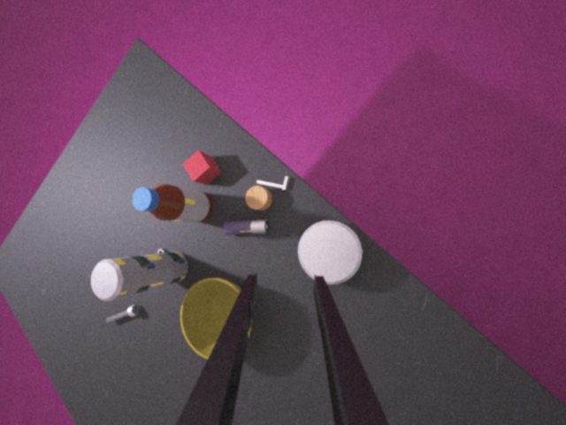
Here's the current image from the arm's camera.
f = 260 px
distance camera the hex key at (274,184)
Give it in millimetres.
It's roughly 403 mm from the lens.
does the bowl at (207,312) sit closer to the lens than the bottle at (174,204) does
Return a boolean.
false
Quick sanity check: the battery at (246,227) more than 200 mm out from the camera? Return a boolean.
true
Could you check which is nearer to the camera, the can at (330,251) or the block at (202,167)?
I'd say the can.
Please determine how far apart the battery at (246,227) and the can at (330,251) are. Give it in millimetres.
The distance is about 134 mm.
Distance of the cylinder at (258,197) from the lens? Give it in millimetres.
The camera is 393 mm from the cylinder at (258,197).
